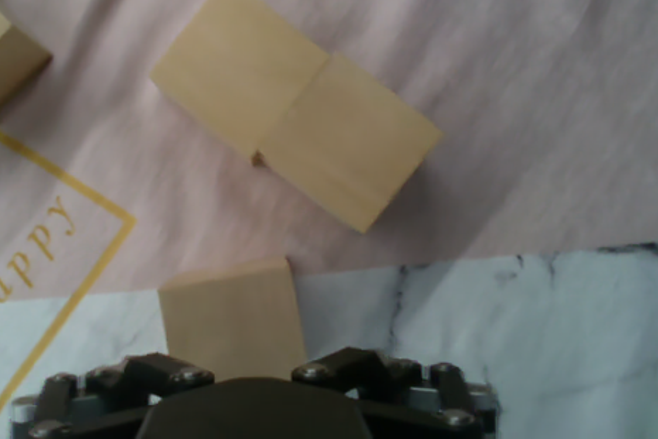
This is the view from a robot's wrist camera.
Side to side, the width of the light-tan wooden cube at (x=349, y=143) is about 6.0 cm.
